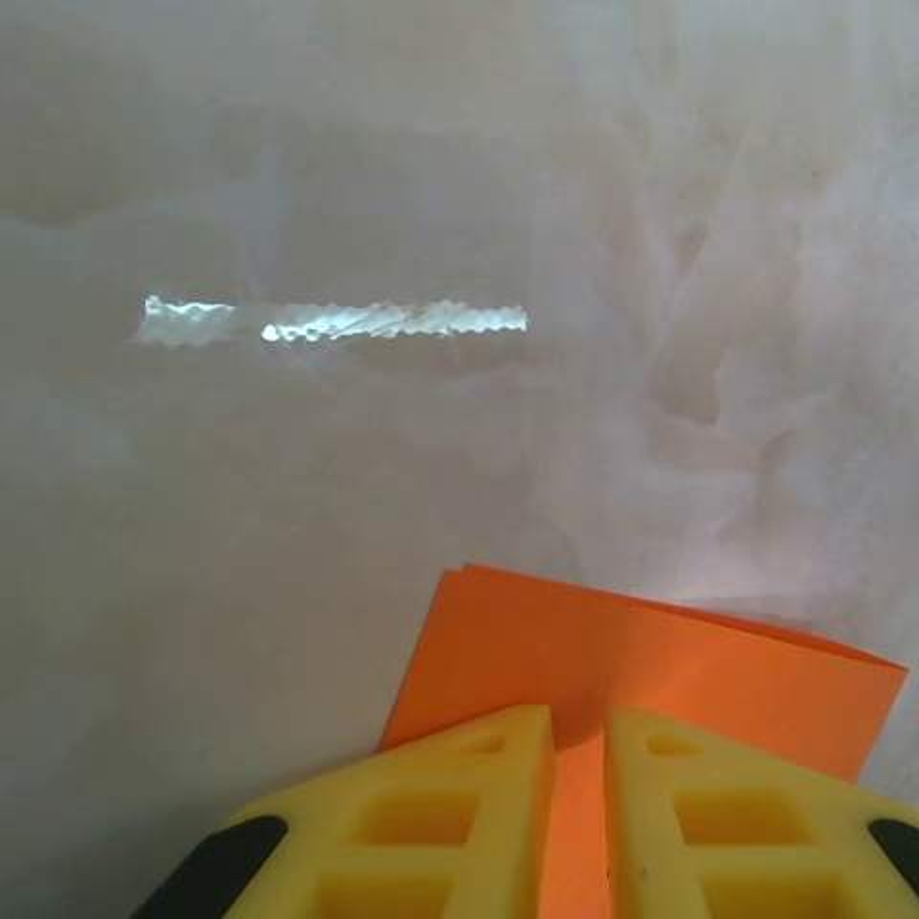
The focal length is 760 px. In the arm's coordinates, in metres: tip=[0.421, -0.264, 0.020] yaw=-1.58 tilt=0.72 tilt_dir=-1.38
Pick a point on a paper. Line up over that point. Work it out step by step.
Paper: at (736, 671)
Spot straight below the gripper: (563, 730)
Gap right in the picture ≈ 0.033 m
Gap up in the picture ≈ -0.004 m
Picture right, in the arm's axes = (cos(yaw), sin(yaw)) = (cos(-1.58), sin(-1.58)) = (-0.009, -1.000)
Picture up, in the arm's axes = (-sin(yaw), cos(yaw)) = (1.000, -0.009)
Move = gap right × picture right + gap up × picture up = 0.033 × (-0.009, -1.000) + (-0.004) × (1.000, -0.009) = (-0.004, -0.033) m
Goal = tip + move = (0.421, -0.264) + (-0.004, -0.033) = (0.417, -0.297) m
Distance to move = √((-0.004)² + (-0.033)²) = 0.033 m
Lined up already (within 0.02 m)? 0.033 ≥ 0.02, so no
